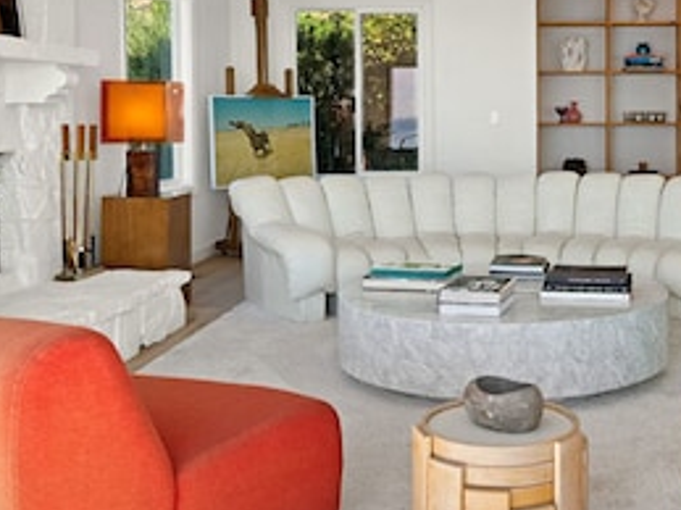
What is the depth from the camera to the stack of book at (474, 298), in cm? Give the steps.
Opposite edges: (436, 294), (512, 294)
Actual size parallel to the image plane ≈ 30.6 cm
Size in the image = 512 − 436 = 76 px
Focal length ≈ 1010 px
Distance = focal length × actual size ÷ size in the image = 1010 × 30.6 ÷ 76 = 406.7 cm
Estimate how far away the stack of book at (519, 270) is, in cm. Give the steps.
Opposite edges: (488, 268), (548, 268)
Actual size parallel to the image plane ≈ 28.5 cm
Size in the image = 548 − 488 = 60 px
Distance = focal length × actual size ÷ size in the image = 1010 × 28.5 ÷ 60 = 479.8 cm
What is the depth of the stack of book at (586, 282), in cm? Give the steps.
Opposite edges: (542, 284), (633, 286)
Actual size parallel to the image plane ≈ 38.3 cm
Size in the image = √((633 − 542)² + (286 − 284)²) = 91 px
Distance = focal length × actual size ÷ size in the image = 1010 × 38.3 ÷ 91 = 425.1 cm
